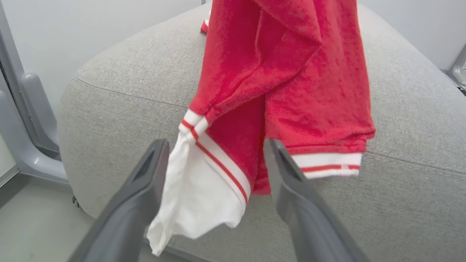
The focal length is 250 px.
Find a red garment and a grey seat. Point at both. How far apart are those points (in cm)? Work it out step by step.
Red garment: at (283, 88), depth ~ 16.8 cm
Grey seat: at (428, 207), depth ~ 21.1 cm
Offset in the image plane ~ 16.8 cm
Depth offset = 21.1 - 16.8 = 4.3 cm
Total distance = sqrt(offset in the image plane**2 + depth offset**2) = sqrt(16.8**2 + 4.3**2) = 17.3 cm
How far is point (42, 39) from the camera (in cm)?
51.2
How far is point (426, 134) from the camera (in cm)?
22.9
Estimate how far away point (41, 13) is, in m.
0.495
